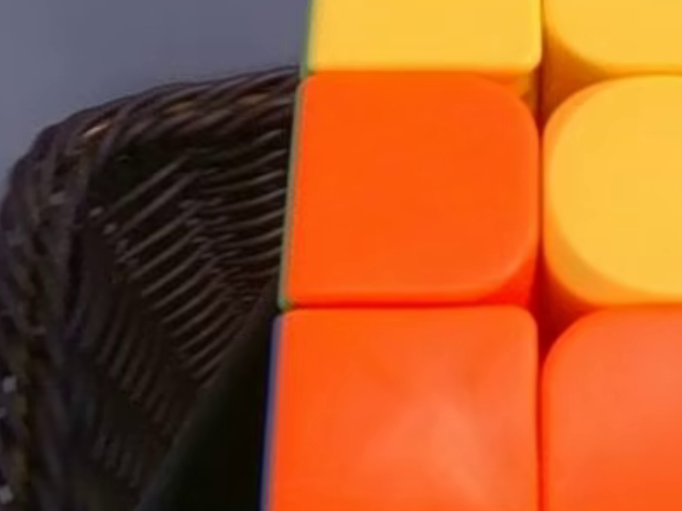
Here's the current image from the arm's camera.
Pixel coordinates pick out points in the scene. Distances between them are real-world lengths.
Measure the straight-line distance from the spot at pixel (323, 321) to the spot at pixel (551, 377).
1.7 cm
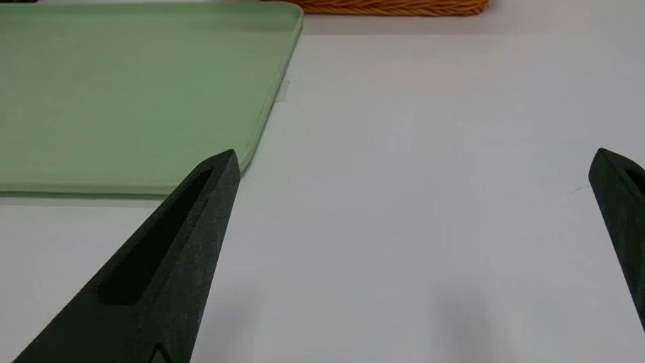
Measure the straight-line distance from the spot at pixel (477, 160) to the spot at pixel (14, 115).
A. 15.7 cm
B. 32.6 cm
B
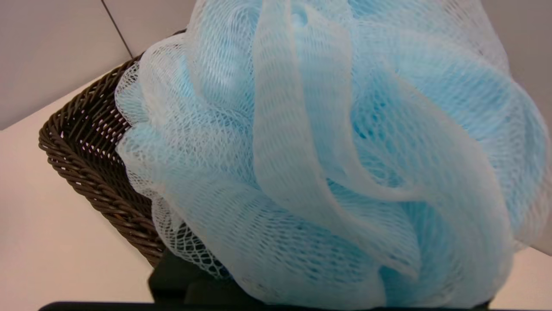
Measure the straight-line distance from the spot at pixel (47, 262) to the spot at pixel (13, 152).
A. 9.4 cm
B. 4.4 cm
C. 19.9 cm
C
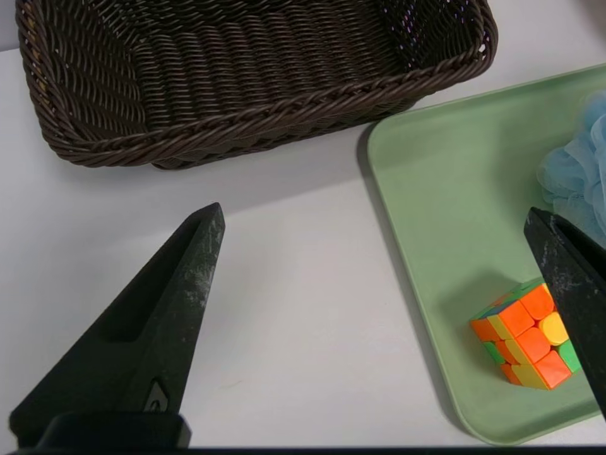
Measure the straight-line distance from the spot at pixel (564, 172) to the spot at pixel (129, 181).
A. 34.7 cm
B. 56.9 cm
A
